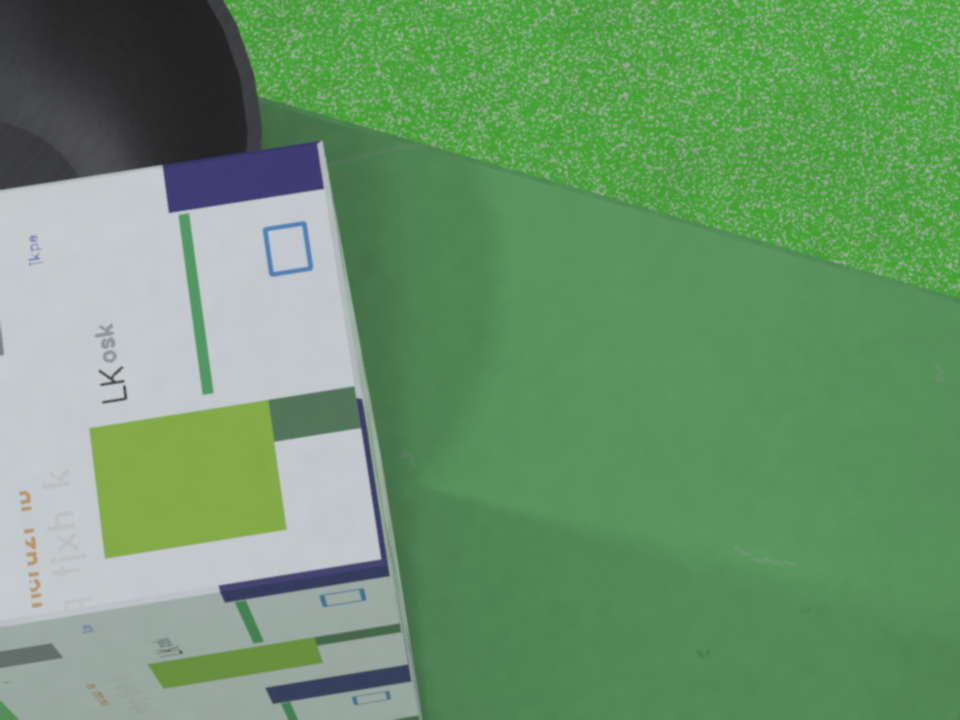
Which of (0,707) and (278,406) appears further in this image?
(0,707)

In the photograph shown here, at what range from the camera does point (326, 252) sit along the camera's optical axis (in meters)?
0.40

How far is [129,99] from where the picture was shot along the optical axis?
595mm

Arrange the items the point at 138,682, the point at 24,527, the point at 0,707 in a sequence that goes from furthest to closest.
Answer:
the point at 0,707 → the point at 138,682 → the point at 24,527

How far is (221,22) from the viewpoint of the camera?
55.7cm

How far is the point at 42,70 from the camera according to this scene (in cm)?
60.2

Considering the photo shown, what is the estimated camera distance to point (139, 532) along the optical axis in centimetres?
38.4

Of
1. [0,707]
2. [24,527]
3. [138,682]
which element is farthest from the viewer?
[0,707]

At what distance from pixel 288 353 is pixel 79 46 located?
8.84 inches

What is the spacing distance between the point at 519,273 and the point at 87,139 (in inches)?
3.99

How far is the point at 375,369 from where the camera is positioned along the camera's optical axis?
1.928ft

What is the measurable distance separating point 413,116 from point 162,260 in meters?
1.09

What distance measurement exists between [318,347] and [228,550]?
33 mm

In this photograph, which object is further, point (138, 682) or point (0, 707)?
point (0, 707)

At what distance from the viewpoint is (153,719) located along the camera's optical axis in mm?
458

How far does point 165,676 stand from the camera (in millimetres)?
428

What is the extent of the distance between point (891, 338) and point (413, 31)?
3.058ft

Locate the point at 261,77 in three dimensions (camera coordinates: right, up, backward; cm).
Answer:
(-12.1, 15.6, -148.7)

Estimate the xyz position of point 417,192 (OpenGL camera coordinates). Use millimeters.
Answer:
(-14, 37, -600)

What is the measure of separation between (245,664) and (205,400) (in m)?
0.06

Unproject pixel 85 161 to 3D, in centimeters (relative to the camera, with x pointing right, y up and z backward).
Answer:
(-8.8, 4.4, -59.9)

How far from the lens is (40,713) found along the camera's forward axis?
43.9 centimetres
